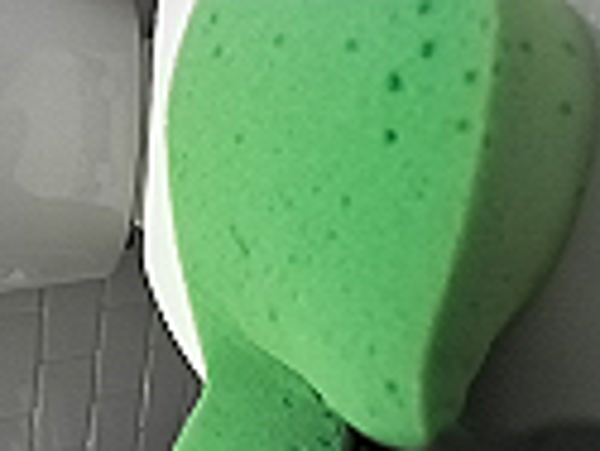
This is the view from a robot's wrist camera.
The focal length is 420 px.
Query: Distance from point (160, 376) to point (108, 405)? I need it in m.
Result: 0.091
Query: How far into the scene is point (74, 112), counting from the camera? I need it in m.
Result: 0.417
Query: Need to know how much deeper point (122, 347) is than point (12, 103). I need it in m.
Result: 0.306
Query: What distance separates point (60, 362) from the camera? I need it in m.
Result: 0.645
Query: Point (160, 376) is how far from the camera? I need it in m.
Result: 0.758
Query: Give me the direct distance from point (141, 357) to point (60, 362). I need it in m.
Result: 0.124
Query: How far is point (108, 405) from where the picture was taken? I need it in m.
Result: 0.712
